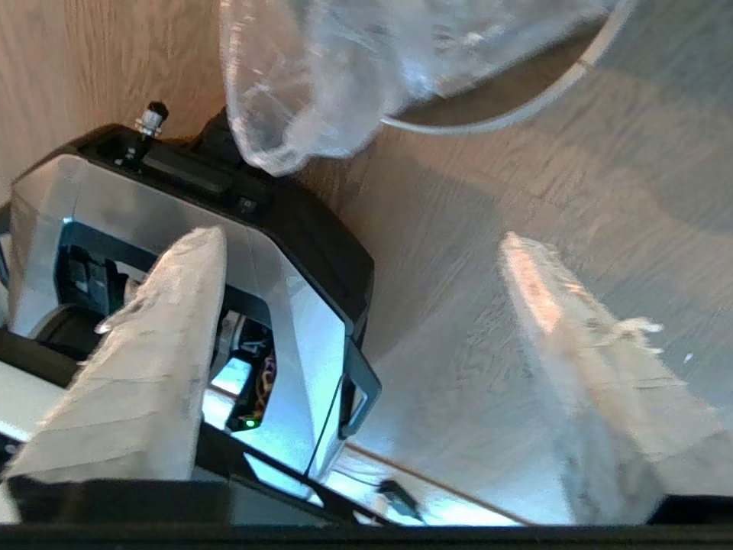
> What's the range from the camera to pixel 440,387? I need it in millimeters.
908 mm.
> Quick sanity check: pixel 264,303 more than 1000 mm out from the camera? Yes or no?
No.
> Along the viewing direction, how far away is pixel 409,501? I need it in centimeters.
112.8 cm.
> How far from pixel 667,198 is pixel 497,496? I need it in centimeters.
70.4 cm.
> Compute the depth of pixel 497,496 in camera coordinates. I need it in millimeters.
1050 mm.
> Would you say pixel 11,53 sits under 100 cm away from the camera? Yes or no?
Yes.
